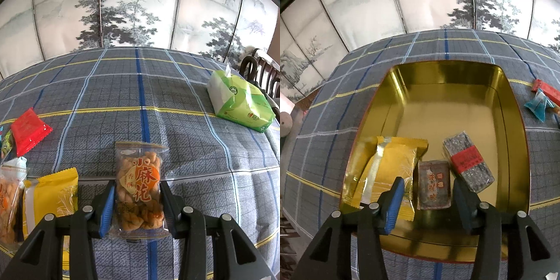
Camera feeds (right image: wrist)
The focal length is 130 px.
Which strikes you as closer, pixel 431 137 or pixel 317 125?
pixel 431 137

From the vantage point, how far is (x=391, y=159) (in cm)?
14.9

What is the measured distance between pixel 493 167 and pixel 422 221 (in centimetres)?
10.4

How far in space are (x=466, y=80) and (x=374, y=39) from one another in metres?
0.99

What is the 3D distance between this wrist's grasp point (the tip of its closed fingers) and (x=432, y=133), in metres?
0.07

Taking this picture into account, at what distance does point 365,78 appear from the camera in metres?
0.29

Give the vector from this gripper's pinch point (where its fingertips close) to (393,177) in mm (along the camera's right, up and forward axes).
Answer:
(-36, 1, 7)

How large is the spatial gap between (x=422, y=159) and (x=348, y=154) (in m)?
0.12

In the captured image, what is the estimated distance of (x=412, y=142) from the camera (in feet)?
0.53

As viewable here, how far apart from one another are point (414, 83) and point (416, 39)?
0.903 feet

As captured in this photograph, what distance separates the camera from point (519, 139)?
109mm

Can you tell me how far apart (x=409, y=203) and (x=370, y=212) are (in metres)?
0.06

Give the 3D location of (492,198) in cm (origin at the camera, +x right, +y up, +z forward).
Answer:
(8.1, -6.5, 12.4)

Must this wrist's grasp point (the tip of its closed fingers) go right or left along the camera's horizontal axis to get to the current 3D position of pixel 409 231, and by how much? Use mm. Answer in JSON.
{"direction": "left", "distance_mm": 22}

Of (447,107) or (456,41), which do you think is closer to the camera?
(447,107)

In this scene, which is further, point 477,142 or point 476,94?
point 476,94

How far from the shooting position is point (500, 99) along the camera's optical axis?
6.62 inches

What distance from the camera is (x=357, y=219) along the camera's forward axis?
67mm

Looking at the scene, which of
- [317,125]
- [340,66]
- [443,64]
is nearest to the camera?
[443,64]

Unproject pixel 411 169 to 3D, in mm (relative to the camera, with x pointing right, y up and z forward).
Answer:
(-9, -31, 136)

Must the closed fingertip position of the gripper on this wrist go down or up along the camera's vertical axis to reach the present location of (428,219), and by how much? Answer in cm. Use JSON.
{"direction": "down", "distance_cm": 4.7}

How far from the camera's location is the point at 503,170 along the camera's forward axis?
0.436ft

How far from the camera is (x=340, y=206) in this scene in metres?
0.11

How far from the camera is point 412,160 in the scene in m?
0.14

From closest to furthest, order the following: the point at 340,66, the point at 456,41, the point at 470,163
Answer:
the point at 470,163 < the point at 456,41 < the point at 340,66

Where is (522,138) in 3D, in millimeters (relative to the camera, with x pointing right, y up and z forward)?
(99, 3, 101)

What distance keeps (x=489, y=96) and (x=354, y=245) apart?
30.2cm
